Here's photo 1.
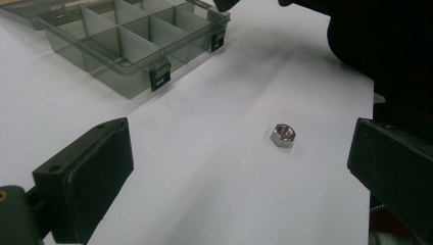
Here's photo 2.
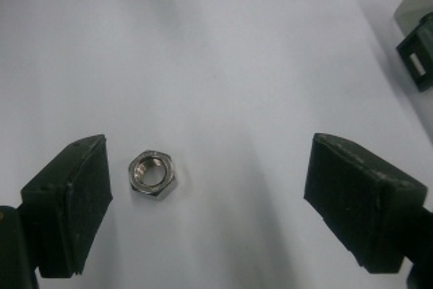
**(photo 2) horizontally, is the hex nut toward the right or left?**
Left

